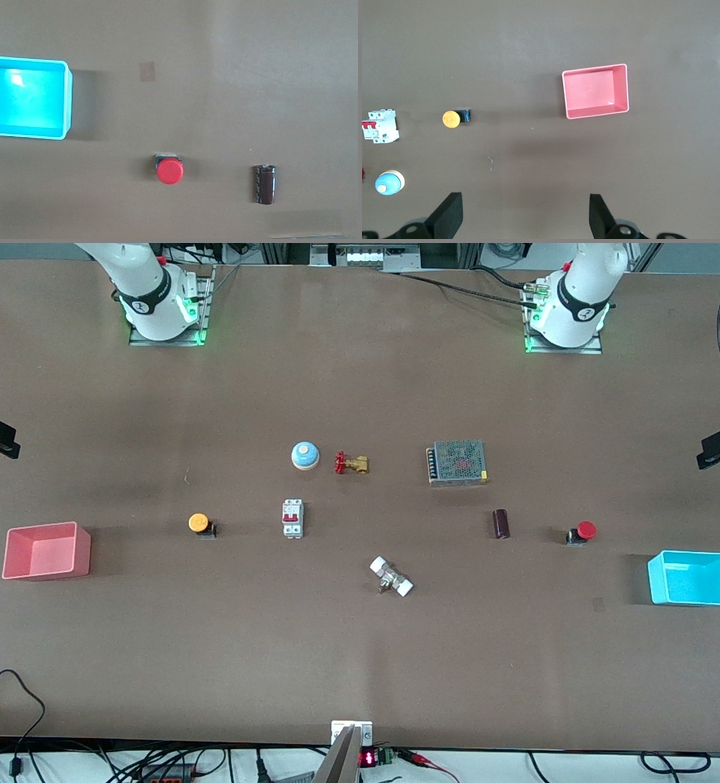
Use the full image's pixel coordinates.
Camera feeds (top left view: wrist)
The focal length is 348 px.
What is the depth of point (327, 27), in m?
0.539
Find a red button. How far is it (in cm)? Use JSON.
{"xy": [168, 169], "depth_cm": 49.9}
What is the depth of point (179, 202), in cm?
58.6
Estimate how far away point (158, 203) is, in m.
0.586
